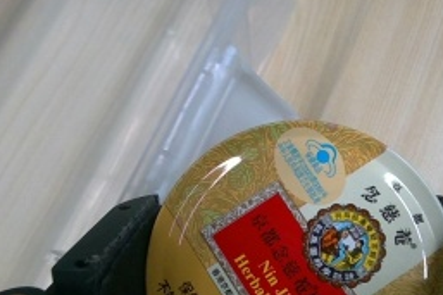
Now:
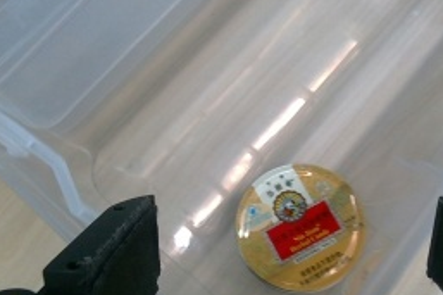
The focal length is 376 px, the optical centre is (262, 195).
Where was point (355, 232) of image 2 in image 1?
hidden
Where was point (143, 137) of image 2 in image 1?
out of view
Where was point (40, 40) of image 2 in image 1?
out of view
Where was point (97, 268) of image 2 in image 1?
on the gripper
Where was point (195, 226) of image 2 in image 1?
out of view
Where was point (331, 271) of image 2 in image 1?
out of view
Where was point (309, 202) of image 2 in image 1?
hidden
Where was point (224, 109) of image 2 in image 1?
out of view
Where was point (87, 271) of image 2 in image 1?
on the gripper
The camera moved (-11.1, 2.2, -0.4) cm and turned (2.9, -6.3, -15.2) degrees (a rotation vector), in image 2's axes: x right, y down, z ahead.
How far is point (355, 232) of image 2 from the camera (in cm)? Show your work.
In image 1: hidden, so can't triangulate
Depth ≈ 19.7 cm
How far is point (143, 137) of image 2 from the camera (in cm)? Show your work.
In image 1: out of view, so can't triangulate
Depth ≈ 25.1 cm
